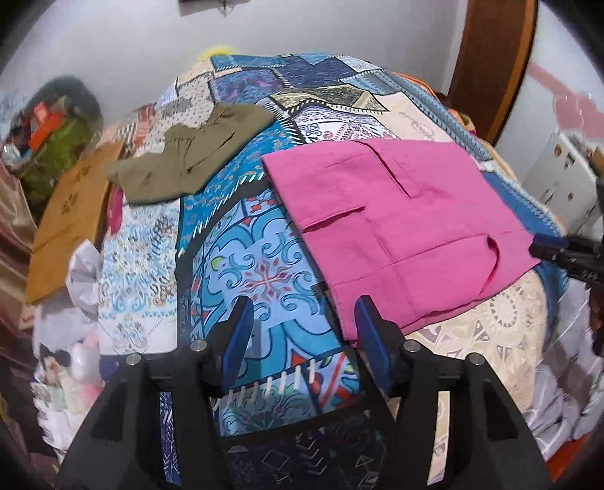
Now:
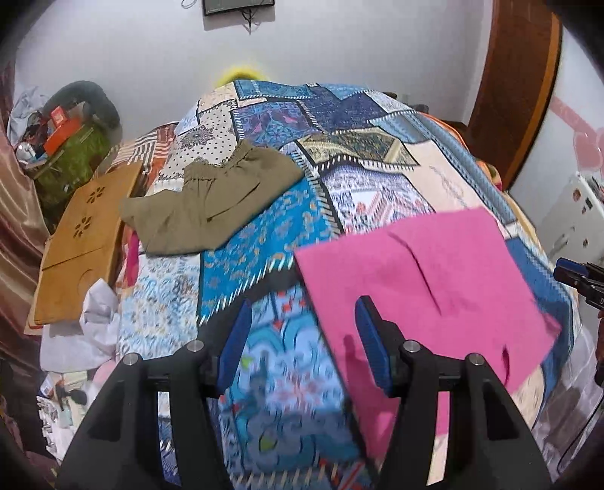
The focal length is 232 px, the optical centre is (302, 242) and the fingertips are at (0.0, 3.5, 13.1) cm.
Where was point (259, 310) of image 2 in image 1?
[230, 215]
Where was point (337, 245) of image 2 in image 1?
[303, 148]
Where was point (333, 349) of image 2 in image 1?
[301, 234]
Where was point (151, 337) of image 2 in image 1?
[131, 274]
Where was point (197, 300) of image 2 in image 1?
[176, 238]
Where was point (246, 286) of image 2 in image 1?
[220, 204]
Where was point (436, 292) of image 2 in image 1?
[404, 182]
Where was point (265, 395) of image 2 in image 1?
[233, 287]
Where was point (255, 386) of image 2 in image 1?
[223, 283]
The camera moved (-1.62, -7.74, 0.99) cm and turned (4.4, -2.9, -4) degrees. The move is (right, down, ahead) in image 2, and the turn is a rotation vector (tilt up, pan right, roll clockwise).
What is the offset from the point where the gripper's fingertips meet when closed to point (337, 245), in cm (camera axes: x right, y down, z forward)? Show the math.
Same point in image 1: (303, 148)
Lens distortion: too large to triangulate
Depth ≈ 20.5 cm
Right of the camera = (x - centre x) · depth / focal length = (337 - 302) · 20.5 / 232 = 3.1 cm
Down from the camera = (y - centre y) · depth / focal length = (245 - 242) · 20.5 / 232 = 0.3 cm
Offset = (right, down, depth) - fingertips = (3.1, 0.3, 20.5) - (0.0, 3.5, 13.1) = (3.1, -3.2, 7.4) cm
Between the fingers? no
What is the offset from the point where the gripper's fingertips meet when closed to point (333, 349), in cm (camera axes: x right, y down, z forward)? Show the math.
Same point in image 1: (301, 234)
Lens distortion: too large to triangulate
Depth ≈ 15.4 cm
Right of the camera ≈ 2.2 cm
Down from the camera ≈ 7.7 cm
Offset = (right, down, depth) - fingertips = (2.2, 7.7, 15.4) - (0.0, 3.5, 13.1) = (2.2, 4.2, 2.3) cm
Between the fingers? no
